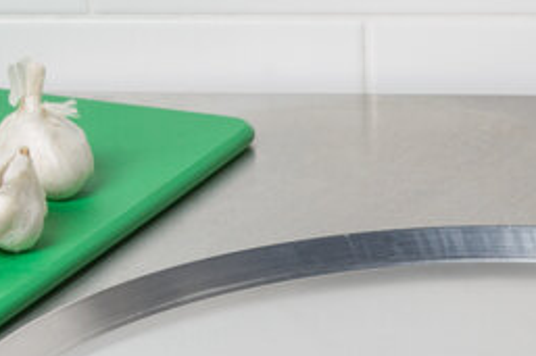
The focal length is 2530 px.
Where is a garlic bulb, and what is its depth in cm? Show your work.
Pixel: (42, 134)
Edge pixels: (9, 65), (74, 194)
Size in the image = sqrt((74 - 9)**2 + (194 - 65)**2) = 144 px
Real size ~ 6.8 cm
Distance from the camera = focal length * real size / size in the image = 2530 * 6.8 / 144 = 119.5 cm
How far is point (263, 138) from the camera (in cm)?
132.2
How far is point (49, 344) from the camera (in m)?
1.083
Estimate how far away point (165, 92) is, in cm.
139.8
